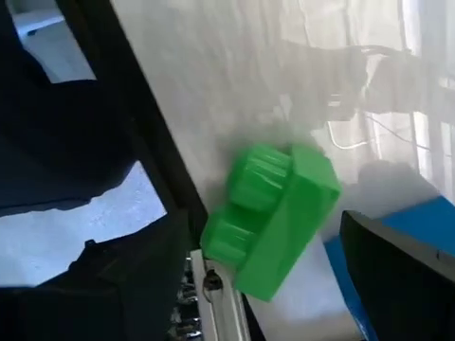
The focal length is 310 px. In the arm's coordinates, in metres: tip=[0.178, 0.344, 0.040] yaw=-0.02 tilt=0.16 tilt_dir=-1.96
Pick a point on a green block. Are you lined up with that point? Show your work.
Green block: pixel (282, 185)
Going straight down, the gripper lands at: (268, 205)
Offset right in the picture ~ 0.006 m
Offset up in the picture ~ 0.008 m
Picture right, in the arm's axes = (cos(yaw), sin(yaw)) = (cos(-0.02), sin(-0.02)) = (1.000, -0.020)
Picture up, in the arm's axes = (-sin(yaw), cos(yaw)) = (0.020, 1.000)
Move = offset right * picture right + offset up * picture up = 0.006 * (1.000, -0.020) + 0.008 * (0.020, 1.000) = (0.006, 0.008) m
New position = tip + move = (0.178, 0.344) + (0.006, 0.008) = (0.184, 0.352) m
Length of the move = sqrt(0.006**2 + 0.008**2) = 0.010 m
Lined up (within 0.02 m)? 0.010 < 0.02, so yes
